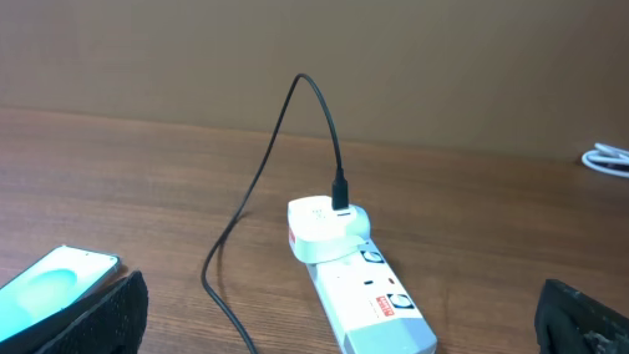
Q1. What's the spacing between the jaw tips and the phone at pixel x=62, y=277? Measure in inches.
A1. It measures 13.5 in.

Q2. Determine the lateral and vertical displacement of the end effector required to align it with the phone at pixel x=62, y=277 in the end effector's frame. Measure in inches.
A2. It's 9.3 in left and 6.5 in down.

